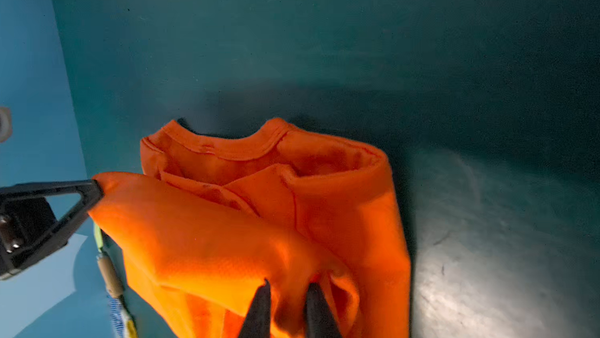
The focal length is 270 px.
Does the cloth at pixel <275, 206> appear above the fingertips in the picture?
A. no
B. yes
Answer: B
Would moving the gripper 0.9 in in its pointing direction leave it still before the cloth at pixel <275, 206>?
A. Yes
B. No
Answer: A
